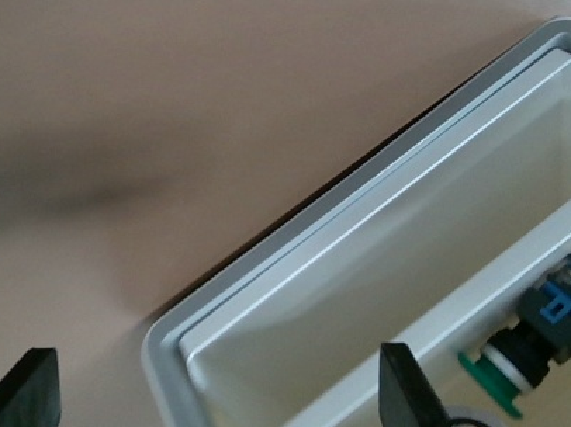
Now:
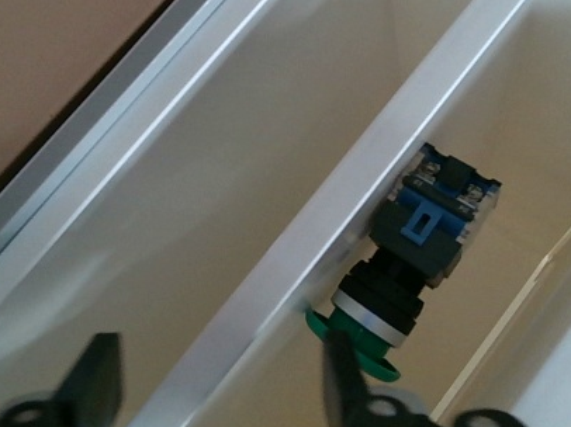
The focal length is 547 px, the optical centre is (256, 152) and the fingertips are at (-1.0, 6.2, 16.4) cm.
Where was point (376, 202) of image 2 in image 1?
[523, 288]
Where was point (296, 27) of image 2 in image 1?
[486, 155]
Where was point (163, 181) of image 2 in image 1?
[375, 242]
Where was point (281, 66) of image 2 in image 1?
[471, 179]
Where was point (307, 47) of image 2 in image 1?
[491, 168]
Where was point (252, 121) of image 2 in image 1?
[442, 212]
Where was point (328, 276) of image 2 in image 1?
[479, 332]
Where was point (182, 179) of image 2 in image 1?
[386, 243]
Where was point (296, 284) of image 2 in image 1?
[449, 331]
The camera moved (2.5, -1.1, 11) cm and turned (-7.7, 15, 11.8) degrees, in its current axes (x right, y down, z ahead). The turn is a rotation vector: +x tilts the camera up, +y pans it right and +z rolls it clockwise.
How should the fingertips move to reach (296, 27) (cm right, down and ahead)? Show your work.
In image 1: (486, 155)
Lens distortion: small, but the shift is too small to rely on once the turn is undone
Estimated depth ≈ 19.2 cm
Right of the camera = (x - centre x) · depth / focal length = (296 - 256) · 19.2 / 547 = 1.4 cm
Down from the camera = (y - centre y) · depth / focal length = (27 - 152) · 19.2 / 547 = -4.4 cm
Offset = (right, down, depth) - fingertips = (1.4, -4.4, 19.2) - (-1.0, 6.2, 16.4) = (2.4, -10.6, 2.8) cm
Is that point where the fingertips would close? no
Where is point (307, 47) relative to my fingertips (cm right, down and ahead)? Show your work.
In image 1: (491, 168)
Lens distortion: small, but the shift is too small to rely on once the turn is undone
Estimated depth ≈ 20.4 cm
Right of the camera = (x - centre x) · depth / focal length = (307 - 256) · 20.4 / 547 = 1.9 cm
Down from the camera = (y - centre y) · depth / focal length = (47 - 152) · 20.4 / 547 = -3.9 cm
Offset = (right, down, depth) - fingertips = (1.9, -3.9, 20.4) - (-1.0, 6.2, 16.4) = (2.9, -10.1, 4.0) cm
Is that point where the fingertips would close? no
